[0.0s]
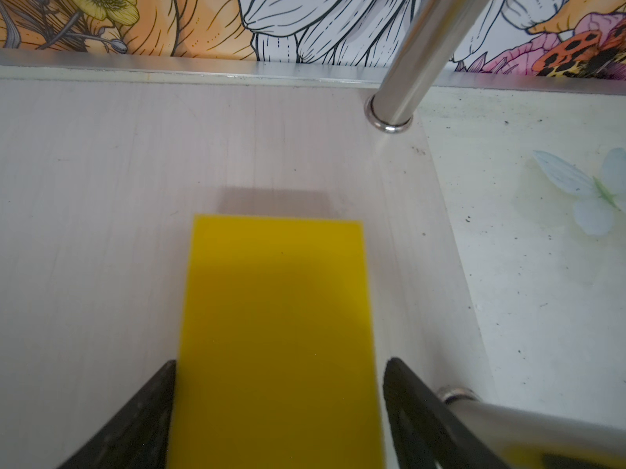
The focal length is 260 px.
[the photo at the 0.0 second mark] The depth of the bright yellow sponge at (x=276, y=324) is 10cm.
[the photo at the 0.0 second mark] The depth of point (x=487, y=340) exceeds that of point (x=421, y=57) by 7cm.
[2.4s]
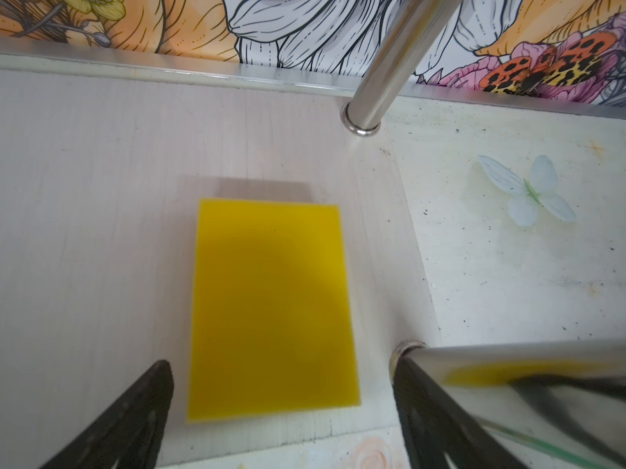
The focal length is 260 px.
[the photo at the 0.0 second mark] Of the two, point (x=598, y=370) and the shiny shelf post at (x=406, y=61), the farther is point (x=598, y=370).
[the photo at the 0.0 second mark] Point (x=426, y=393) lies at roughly 8cm from the camera.
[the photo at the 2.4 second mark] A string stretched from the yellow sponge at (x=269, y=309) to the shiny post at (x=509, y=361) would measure 9cm.
